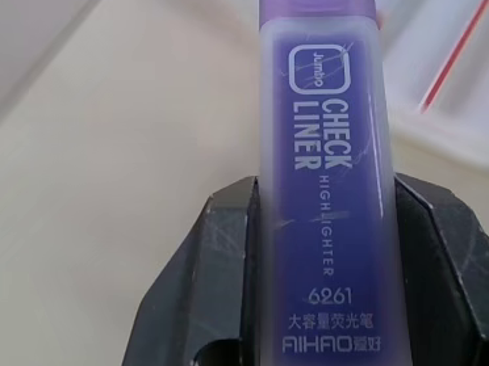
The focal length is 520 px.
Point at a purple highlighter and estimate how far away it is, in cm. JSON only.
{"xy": [335, 362], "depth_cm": 7.7}
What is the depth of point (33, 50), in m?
0.258
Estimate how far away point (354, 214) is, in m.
0.084
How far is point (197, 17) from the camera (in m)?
0.244
